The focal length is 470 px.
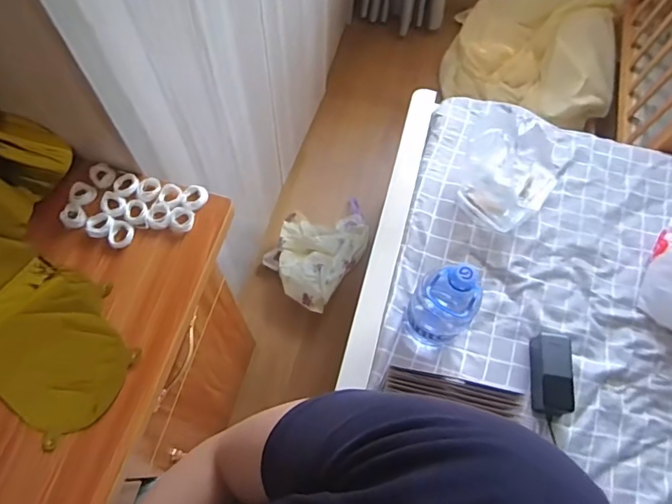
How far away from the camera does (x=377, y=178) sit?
1455 millimetres

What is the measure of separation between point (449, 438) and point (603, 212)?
905 mm

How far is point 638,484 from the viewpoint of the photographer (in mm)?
770

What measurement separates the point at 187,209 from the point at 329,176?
933 millimetres

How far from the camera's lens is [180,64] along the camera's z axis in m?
0.616

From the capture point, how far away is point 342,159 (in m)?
1.502

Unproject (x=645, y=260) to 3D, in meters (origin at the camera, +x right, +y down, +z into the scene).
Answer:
(0.594, 0.017, 0.928)

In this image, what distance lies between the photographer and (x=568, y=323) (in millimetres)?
881

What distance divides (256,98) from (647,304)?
84.1 cm

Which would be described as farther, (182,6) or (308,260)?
(308,260)

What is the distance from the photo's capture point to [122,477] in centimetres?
45.4

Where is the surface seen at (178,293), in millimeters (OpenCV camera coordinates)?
(-175, 45, 516)

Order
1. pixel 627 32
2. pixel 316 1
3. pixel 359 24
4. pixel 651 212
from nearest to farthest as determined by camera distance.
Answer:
1. pixel 651 212
2. pixel 316 1
3. pixel 627 32
4. pixel 359 24

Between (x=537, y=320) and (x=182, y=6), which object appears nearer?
(x=182, y=6)

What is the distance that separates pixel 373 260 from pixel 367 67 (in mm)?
1081

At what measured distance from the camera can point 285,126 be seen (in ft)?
3.990

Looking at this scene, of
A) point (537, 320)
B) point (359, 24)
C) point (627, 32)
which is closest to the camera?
point (537, 320)

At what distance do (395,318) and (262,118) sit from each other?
0.513m

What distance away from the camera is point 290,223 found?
1.318m

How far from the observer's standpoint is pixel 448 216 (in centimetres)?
98.0

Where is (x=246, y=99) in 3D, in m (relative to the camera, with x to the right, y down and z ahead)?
(-0.171, -0.290, 0.891)

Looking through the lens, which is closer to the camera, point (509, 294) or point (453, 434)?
point (453, 434)

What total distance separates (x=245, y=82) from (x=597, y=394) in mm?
829
